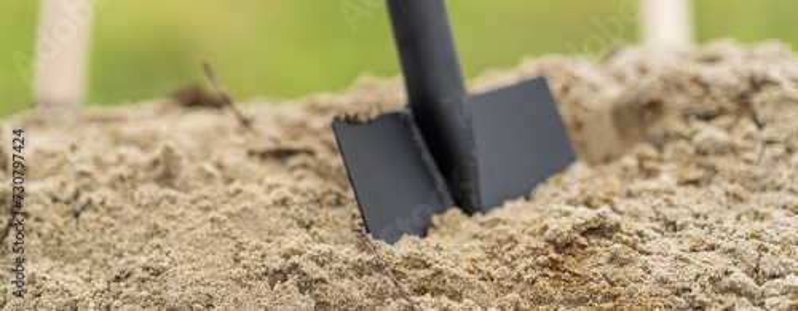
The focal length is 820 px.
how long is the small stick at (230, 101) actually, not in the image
112 millimetres
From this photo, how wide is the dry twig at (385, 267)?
3 millimetres
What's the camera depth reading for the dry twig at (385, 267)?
603 millimetres
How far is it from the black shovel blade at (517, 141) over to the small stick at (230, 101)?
274 millimetres
